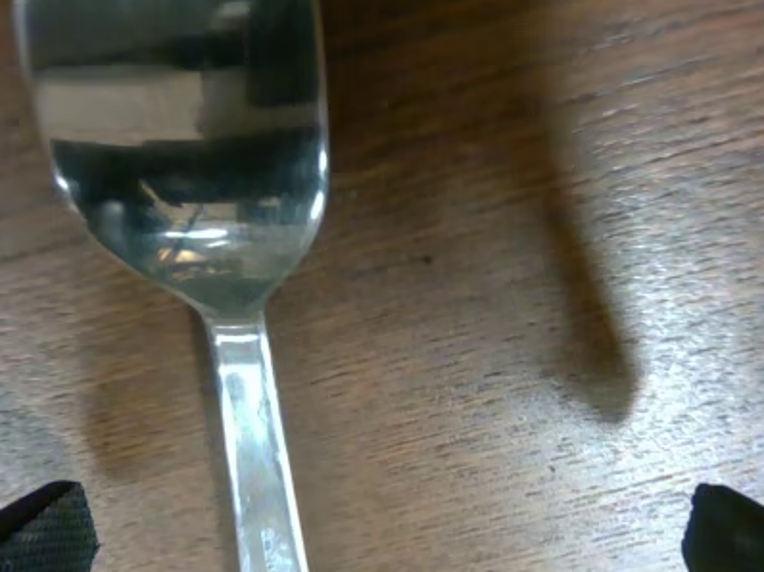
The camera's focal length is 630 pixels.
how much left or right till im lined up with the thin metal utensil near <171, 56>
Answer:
left: 2.1 cm
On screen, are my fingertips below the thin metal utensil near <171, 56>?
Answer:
yes
